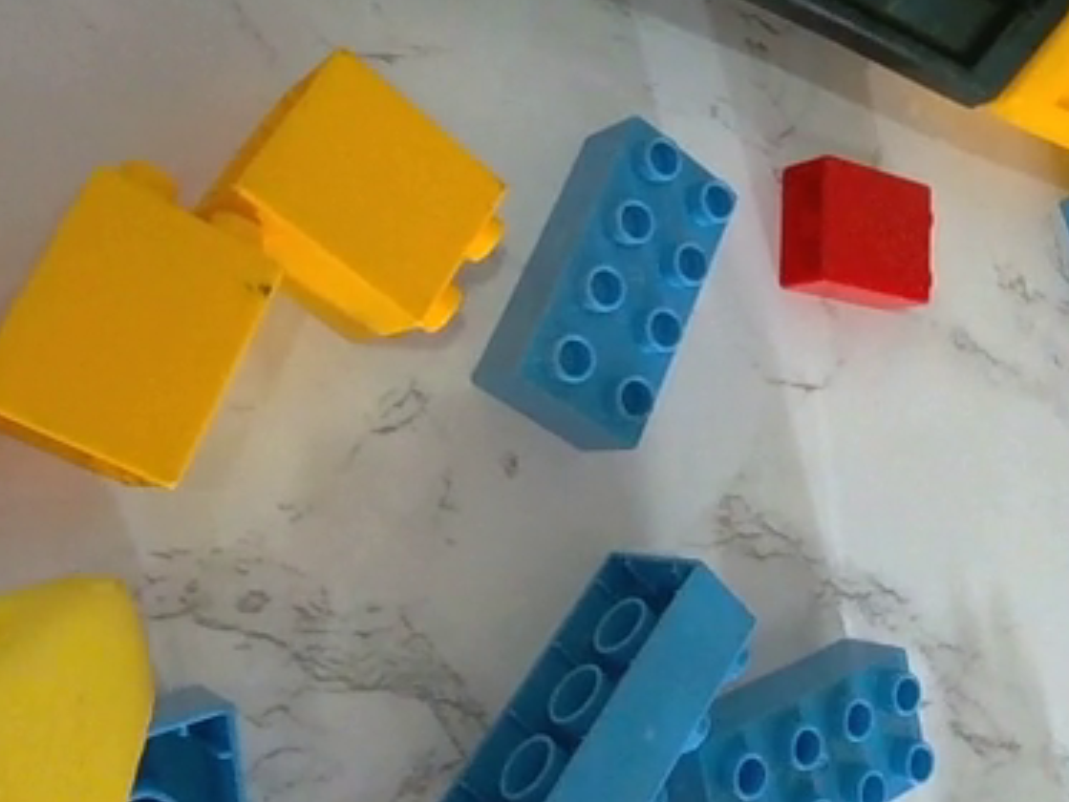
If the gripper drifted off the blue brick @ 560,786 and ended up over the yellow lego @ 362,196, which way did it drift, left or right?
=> left
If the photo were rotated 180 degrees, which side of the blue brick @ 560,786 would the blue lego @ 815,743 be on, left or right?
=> left
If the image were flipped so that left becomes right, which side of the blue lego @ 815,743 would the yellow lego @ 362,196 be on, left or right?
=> right
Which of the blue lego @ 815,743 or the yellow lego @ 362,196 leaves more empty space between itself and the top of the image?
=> the blue lego
